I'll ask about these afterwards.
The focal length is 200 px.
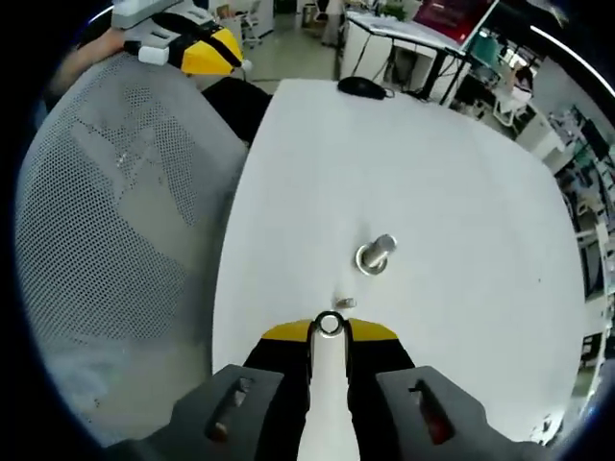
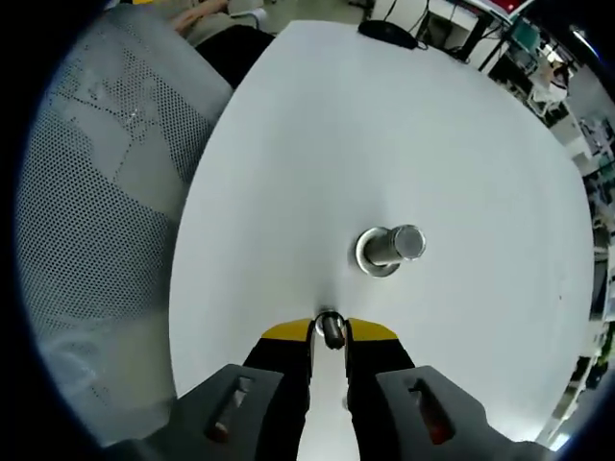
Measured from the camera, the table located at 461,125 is 19.5 centimeters away.
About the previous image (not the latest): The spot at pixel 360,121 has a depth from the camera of 33.7 centimeters.
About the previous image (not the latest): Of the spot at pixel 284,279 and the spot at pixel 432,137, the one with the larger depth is the spot at pixel 432,137.
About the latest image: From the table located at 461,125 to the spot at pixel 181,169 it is 35.0 centimeters.
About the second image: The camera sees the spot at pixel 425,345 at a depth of 14.4 centimeters.
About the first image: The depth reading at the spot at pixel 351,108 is 35.5 centimeters.
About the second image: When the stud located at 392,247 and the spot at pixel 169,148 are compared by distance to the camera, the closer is the stud located at 392,247.
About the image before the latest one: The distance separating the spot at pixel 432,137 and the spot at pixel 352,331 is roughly 40.9 centimeters.
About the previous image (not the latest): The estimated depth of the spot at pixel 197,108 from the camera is 18.9 centimeters.
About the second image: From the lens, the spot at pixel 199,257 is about 15.0 centimeters away.
